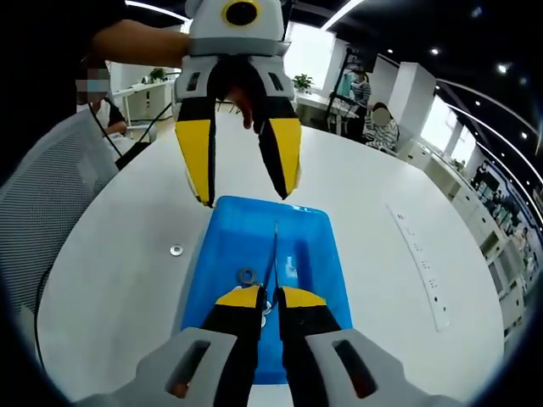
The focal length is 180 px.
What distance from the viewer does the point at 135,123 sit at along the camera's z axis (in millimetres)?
2395

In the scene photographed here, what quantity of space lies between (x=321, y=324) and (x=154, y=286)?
16.4 centimetres

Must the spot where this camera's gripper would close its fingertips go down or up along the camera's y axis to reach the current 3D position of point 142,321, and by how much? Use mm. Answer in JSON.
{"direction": "down", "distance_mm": 46}

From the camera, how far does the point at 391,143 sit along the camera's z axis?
1.652 metres

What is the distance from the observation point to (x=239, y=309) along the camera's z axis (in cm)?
7.6

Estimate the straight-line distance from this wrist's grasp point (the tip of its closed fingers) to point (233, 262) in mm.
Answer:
76

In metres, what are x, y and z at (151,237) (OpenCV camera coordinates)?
(-0.148, 0.037, 0.181)

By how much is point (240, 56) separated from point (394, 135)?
2.193 meters

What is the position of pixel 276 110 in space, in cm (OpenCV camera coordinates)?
(0.2, -6.1, 10.2)

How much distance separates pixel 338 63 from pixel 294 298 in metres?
4.486

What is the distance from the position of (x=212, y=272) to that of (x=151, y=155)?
31.0 cm

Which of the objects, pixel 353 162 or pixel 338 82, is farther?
pixel 338 82

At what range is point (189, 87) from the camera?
0.089 metres

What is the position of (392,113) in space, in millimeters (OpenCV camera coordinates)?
(2631, -2072, 2889)

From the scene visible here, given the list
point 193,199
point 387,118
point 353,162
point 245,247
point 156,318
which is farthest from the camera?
point 387,118

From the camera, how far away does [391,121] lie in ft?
5.059

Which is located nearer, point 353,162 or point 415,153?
point 353,162

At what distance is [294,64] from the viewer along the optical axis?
2934 millimetres

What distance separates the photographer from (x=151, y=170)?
10.85 inches

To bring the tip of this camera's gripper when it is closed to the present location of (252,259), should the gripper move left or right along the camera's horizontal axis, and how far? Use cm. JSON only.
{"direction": "left", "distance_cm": 2.6}

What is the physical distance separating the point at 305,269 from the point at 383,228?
0.637ft

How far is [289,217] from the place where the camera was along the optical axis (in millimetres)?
202

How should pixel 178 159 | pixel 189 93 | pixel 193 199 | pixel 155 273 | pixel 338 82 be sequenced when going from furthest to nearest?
pixel 338 82, pixel 178 159, pixel 193 199, pixel 155 273, pixel 189 93

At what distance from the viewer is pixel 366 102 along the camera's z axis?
5.015 ft

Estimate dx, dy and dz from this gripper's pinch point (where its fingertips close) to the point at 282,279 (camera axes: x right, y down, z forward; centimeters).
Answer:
(0.6, 1.5, 5.6)

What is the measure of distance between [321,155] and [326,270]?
373mm
